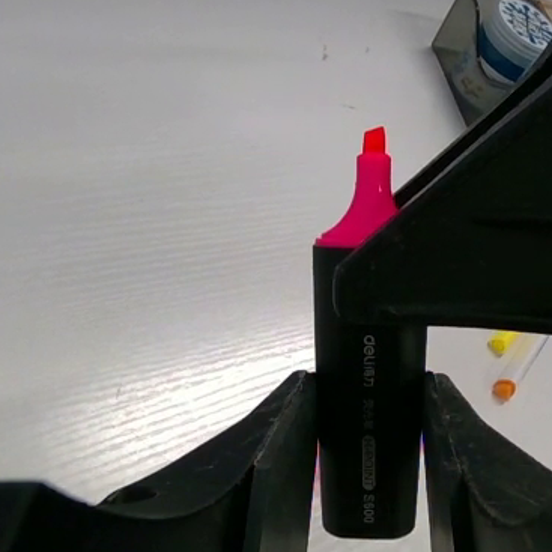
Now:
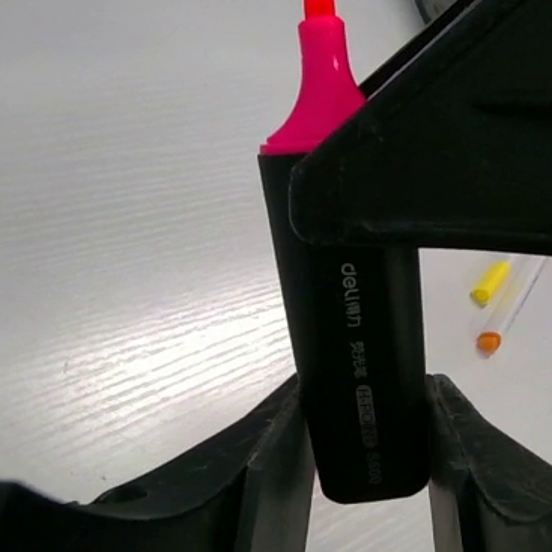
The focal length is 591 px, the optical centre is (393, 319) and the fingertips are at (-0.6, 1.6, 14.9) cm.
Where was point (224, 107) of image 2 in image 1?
[268, 167]
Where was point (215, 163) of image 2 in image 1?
[257, 216]
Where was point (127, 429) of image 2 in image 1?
[168, 452]
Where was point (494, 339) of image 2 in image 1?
[508, 386]
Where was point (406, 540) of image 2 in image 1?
out of view
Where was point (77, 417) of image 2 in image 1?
[125, 438]
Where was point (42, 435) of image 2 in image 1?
[94, 452]
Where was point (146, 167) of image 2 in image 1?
[196, 218]
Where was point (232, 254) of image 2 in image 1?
[269, 298]
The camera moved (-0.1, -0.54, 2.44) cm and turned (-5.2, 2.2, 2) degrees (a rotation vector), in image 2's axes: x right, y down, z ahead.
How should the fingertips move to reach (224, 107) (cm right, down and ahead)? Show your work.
Match in image 1: (268, 167)
Lens distortion: small
With the camera's turn undone = (268, 167) rotated by (5.2, -2.2, -2) degrees = (234, 112)
Disparity in x = 234 - 224 = 10 px
Pixels from centre = 234 - 393 = -159 px
Depth = (focal length * move right - pixels from centre * move ahead) / disparity = (591 * (-0.1) - (-159) * 2.44) / 10 = (-59.1 - (-387.96)) / 10 = 328.86 / 10 = 32.9 cm
Right of the camera = (x - centre x) * depth / focal length = (224 - 393) * 32.9 / 591 = -9.4 cm
Down from the camera = (y - centre y) * depth / focal length = (107 - 319) * 32.9 / 591 = -11.8 cm
From the fingertips = (right, down, depth) - fingertips = (-9.4, -11.8, 32.9) - (-0.6, 1.6, 14.9) = (-8.8, -13.4, 18.0) cm
Between the fingers? no
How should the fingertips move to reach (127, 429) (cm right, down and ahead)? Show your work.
Match in image 1: (168, 452)
Lens distortion: small
With the camera's turn undone = (168, 452) rotated by (5.2, -2.2, -2) degrees = (150, 406)
Disparity in x = 150 - 127 = 23 px
Pixels from centre = 150 - 393 = -243 px
Depth = (focal length * move right - pixels from centre * move ahead) / disparity = (591 * (-0.1) - (-243) * 2.44) / 23 = (-59.1 - (-592.92)) / 23 = 533.82 / 23 = 23.2 cm
Right of the camera ~ -10.6 cm
Down from the camera ~ 4.3 cm
From the fingertips = (right, down, depth) - fingertips = (-10.6, 4.3, 23.2) - (-0.6, 1.6, 14.9) = (-10.0, 2.7, 8.3) cm
Between the fingers? no
